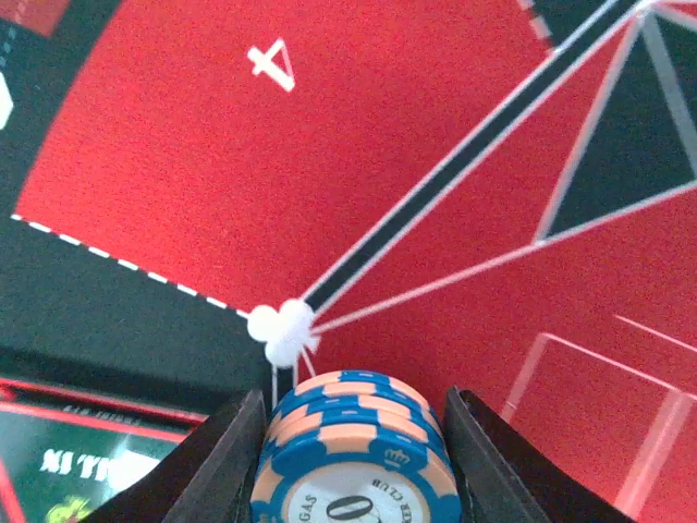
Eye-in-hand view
What distance is the point at [229, 205] from the camera at? A rough figure will do. Write numbers in words. ninety-nine millimetres
Camera distance of the point at [371, 325]? A rough figure will do. Write numbers in words. one hundred millimetres
i need the depth for the point at [257, 466]
A rough figure will do. Write numbers in words. eighty-five millimetres
